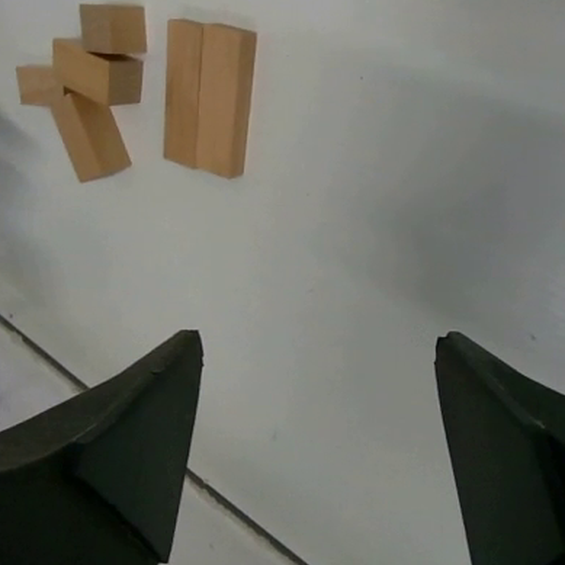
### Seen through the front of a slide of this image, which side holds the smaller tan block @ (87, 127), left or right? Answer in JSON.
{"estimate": "left"}

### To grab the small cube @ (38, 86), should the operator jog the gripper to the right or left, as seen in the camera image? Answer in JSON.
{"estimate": "left"}

